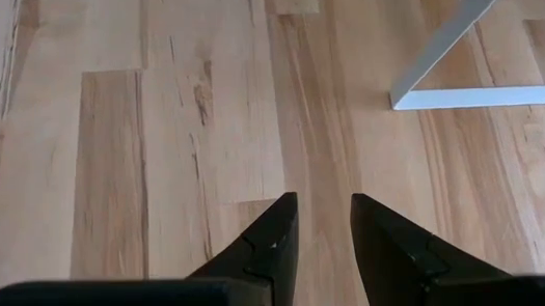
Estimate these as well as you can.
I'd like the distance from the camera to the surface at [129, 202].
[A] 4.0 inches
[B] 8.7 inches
[B]

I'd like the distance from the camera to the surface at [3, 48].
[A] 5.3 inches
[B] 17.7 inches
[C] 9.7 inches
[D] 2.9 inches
[C]

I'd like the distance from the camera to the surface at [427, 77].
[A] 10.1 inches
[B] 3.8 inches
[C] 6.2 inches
[A]

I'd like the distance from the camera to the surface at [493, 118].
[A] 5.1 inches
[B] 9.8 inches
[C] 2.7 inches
[B]

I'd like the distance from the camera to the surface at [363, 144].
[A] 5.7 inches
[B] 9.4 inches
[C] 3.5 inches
[B]

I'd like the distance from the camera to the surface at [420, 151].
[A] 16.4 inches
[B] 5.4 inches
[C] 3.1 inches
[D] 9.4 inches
[D]

